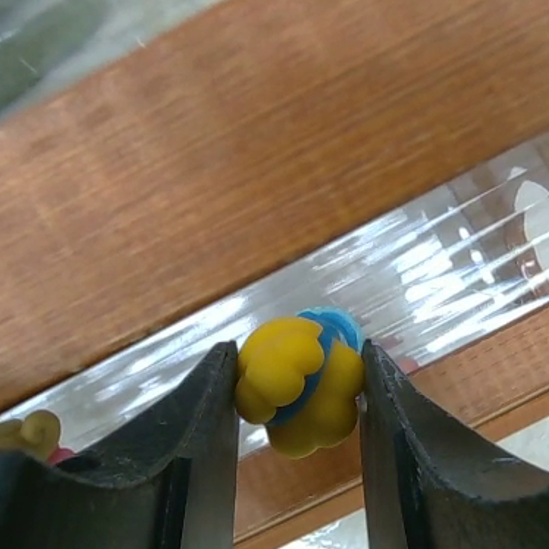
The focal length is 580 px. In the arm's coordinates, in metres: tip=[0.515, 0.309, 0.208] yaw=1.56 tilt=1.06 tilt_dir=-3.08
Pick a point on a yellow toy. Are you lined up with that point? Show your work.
Yellow toy: at (300, 383)
Spot straight below the gripper: (301, 355)
Gap right in the image: about 0.002 m
Gap up in the image: about -0.007 m
Image right, in the arm's axes = (cos(yaw), sin(yaw)) = (cos(1.56), sin(1.56)) = (0.011, 1.000)
Image up, in the arm's axes = (-sin(yaw), cos(yaw)) = (-1.000, 0.011)
Move = gap right * image right + gap up * image up = 0.002 * (0.011, 1.000) + (-0.007) * (-1.000, 0.011) = (0.007, 0.002) m
Target = tip + move = (0.515, 0.309) + (0.007, 0.002) = (0.522, 0.311) m
Length of the move = sqrt(0.007^2 + 0.002^2) = 0.007 m
Lined up (within 0.02 m)? 0.007 < 0.02, so yes
